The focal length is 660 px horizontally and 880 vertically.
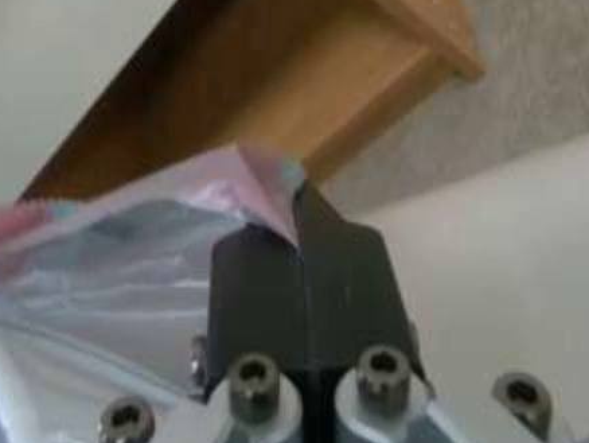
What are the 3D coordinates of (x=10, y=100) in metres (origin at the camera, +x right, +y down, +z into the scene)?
(-0.218, -0.069, 0.486)

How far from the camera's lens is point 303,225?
13.2cm

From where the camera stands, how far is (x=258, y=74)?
0.71 metres

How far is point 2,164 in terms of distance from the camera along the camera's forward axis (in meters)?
0.54

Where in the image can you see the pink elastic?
[236,175]

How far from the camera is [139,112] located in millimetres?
825

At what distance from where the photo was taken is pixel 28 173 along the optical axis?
0.56 meters

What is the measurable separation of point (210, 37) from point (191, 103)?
6.3 cm

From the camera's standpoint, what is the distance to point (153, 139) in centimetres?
81.4

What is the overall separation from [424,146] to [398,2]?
15.6cm

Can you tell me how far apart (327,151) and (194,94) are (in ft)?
0.65

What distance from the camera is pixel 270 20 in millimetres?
705

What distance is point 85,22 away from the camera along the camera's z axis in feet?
1.48

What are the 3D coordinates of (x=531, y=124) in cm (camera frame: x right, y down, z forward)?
(20.3, -6.3, 57.7)
